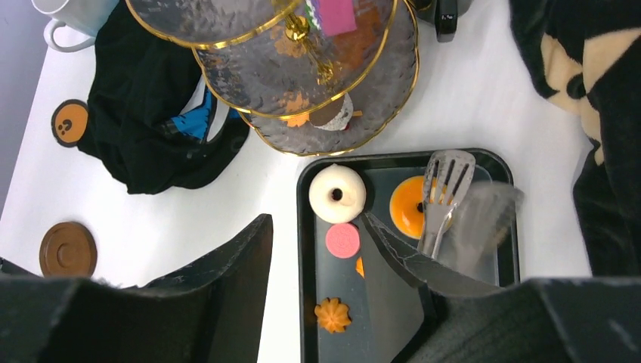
Query: Should a rope on the black cloth at (577, 39) be pulled leftwards to centre it in the frame?
Result: Yes
Query: Because of the black cloth at (577, 39), which side of the frame is the risky lane, left or right?
Result: Right
